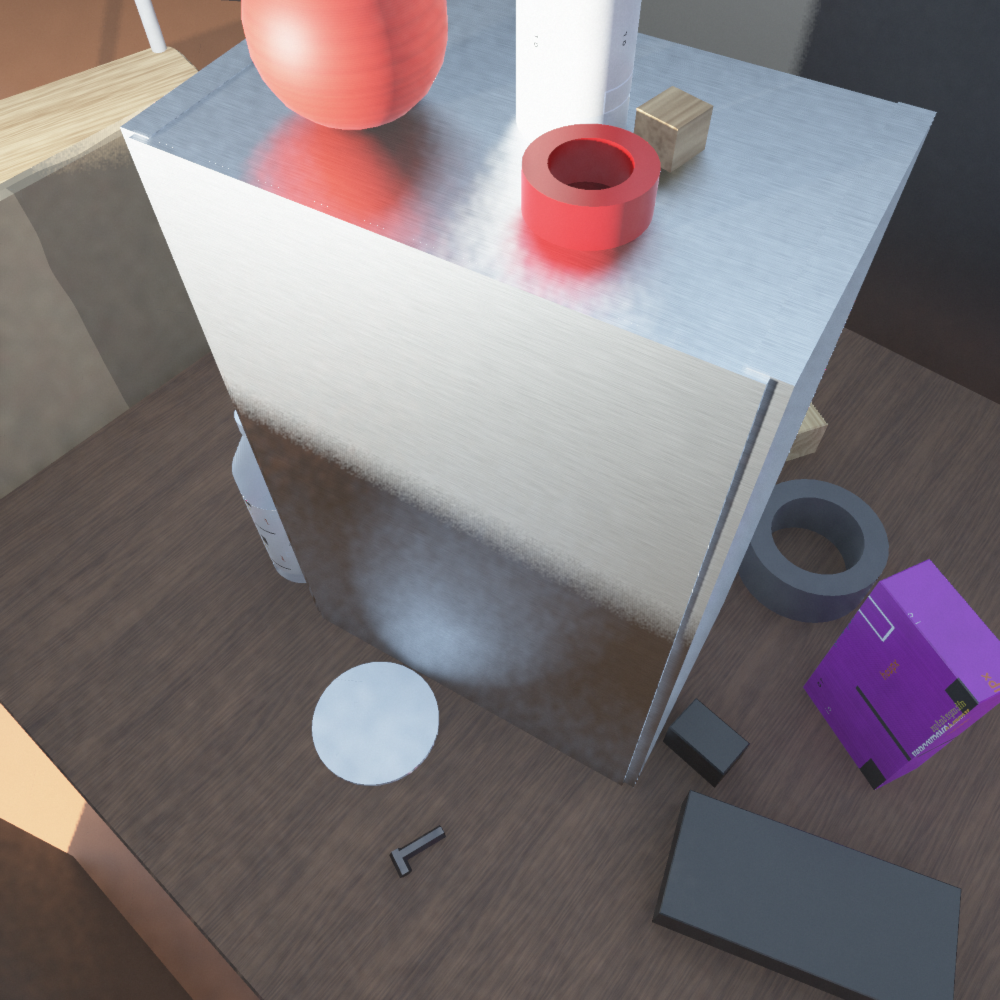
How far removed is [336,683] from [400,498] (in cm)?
26.9

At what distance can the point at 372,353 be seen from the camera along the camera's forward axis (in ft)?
1.26

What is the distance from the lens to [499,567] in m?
0.48

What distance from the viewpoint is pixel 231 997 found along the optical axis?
114.8 centimetres

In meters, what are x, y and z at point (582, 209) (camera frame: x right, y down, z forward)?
(0.029, -0.102, 0.301)

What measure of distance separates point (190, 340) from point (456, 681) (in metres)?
0.48

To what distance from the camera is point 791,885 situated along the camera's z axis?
22.44 inches

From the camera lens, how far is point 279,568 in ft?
2.42

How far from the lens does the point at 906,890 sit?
567mm

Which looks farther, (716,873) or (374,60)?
(716,873)

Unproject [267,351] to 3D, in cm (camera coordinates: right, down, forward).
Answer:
(-11.8, -7.5, 43.4)

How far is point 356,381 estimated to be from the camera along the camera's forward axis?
0.41m

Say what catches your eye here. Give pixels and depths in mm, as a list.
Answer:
- box (808,906): 563 mm
- hex key (414,849): 613 mm

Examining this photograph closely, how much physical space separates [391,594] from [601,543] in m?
0.24

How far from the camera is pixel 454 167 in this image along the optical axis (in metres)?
0.34

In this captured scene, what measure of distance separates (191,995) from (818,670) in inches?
38.69

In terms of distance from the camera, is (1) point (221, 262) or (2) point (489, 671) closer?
(1) point (221, 262)

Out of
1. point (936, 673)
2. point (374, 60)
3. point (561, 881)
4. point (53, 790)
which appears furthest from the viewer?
point (53, 790)
